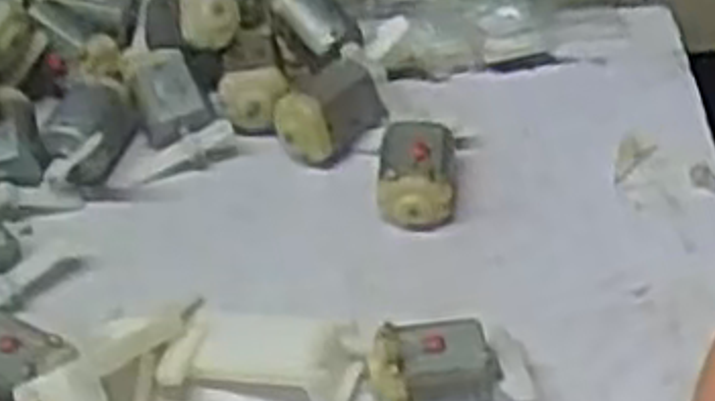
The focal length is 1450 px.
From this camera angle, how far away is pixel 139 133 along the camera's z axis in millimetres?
390

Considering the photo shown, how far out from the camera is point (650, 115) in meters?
0.405

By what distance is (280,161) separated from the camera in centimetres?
39.6

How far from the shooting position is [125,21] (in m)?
0.423

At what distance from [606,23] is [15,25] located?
17.2 centimetres

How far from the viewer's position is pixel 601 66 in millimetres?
424

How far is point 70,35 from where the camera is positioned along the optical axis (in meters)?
0.402

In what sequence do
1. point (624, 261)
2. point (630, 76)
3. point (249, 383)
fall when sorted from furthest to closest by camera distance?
point (630, 76)
point (624, 261)
point (249, 383)

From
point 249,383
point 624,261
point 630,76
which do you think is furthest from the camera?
point 630,76

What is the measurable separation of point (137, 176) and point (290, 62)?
59mm

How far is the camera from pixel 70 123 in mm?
379

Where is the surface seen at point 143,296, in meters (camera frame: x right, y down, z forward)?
(-0.053, 0.024, 0.359)

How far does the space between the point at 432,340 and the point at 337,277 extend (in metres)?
0.042

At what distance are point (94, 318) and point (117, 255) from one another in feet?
0.079

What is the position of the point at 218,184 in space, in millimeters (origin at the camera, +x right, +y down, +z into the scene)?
(-37, -4, 392)

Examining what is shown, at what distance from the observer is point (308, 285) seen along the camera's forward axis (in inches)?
14.08

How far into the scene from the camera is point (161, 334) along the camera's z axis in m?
0.335

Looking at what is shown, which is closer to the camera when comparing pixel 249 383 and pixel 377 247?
pixel 249 383

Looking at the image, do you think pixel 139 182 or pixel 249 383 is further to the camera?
pixel 139 182

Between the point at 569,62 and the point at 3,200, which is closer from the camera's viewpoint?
the point at 3,200

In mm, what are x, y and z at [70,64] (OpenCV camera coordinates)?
(-79, -38, 401)

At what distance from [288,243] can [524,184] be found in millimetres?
66

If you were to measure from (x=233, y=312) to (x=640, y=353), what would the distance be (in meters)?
0.098
